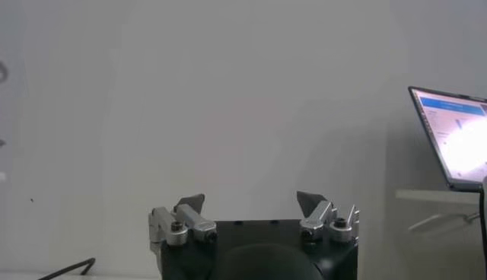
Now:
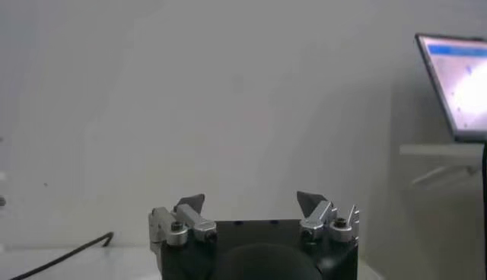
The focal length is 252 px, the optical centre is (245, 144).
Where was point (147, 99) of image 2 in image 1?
[151, 124]
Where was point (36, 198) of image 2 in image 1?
[19, 215]
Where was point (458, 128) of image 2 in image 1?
[452, 176]
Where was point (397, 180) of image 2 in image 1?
[393, 226]
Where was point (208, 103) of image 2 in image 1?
[211, 134]
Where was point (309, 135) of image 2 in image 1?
[307, 173]
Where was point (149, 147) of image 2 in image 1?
[146, 172]
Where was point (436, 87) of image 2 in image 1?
[429, 135]
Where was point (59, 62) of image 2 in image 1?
[71, 82]
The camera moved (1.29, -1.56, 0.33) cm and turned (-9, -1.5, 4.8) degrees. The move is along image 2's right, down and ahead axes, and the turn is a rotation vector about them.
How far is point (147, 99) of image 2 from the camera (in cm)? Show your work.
Match in image 1: (151, 124)
Lens distortion: small
Corrected for the turn = (151, 124) rotated by (9, 1.5, -4.8) degrees = (153, 92)
Shift in y = 92 - 99 = -7 px, too small to triangulate
Depth by eye ≈ 52.1 cm
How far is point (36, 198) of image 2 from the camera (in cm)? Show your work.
Match in image 1: (19, 215)
Lens distortion: small
Corrected for the turn = (19, 215) rotated by (9, 1.5, -4.8) degrees = (43, 190)
Shift in y = 190 - 198 = -8 px, too small to triangulate
Depth by eye ≈ 50.5 cm
